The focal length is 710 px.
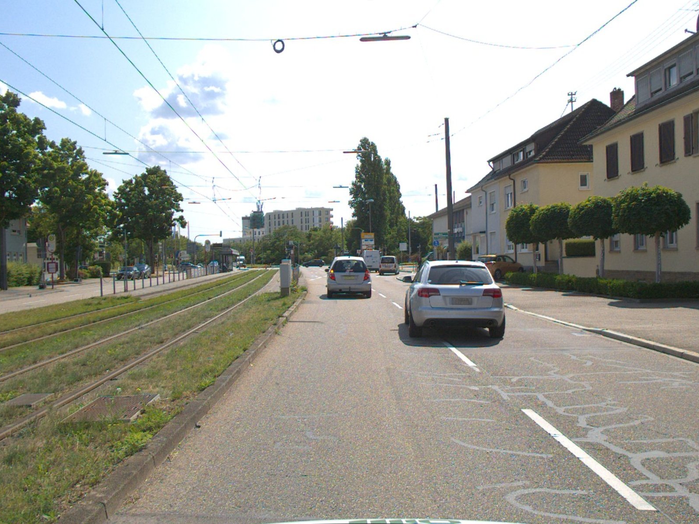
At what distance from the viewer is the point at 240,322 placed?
1736 centimetres

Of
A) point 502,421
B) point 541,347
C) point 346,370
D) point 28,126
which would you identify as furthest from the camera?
point 28,126

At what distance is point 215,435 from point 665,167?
24881mm

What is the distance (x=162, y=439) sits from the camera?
560 centimetres

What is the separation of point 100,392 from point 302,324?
782 cm

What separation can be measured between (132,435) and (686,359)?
8.32m

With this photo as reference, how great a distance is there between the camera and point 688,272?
994 inches

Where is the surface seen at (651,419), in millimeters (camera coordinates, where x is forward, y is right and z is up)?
(6773, 2922, -1460)

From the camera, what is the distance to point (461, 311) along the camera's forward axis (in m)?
12.5

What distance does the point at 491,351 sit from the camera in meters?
11.8

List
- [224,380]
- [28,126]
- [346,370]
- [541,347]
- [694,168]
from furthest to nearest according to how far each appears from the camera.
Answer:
[28,126]
[694,168]
[541,347]
[346,370]
[224,380]

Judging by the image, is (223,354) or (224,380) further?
(223,354)

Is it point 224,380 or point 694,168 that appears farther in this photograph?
point 694,168

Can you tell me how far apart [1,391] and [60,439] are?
316 centimetres

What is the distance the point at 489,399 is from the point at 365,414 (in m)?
1.55

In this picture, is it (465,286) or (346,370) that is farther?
(465,286)

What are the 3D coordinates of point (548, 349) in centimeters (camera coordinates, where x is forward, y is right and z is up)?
(1189, 337, -142)

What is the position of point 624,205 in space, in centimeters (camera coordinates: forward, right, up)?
(2271, 894, 175)

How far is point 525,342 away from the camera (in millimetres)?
12782

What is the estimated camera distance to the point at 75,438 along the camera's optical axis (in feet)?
20.9

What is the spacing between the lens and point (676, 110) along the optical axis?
25765 mm

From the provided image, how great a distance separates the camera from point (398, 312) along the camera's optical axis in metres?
19.6

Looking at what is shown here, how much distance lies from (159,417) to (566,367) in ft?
19.3
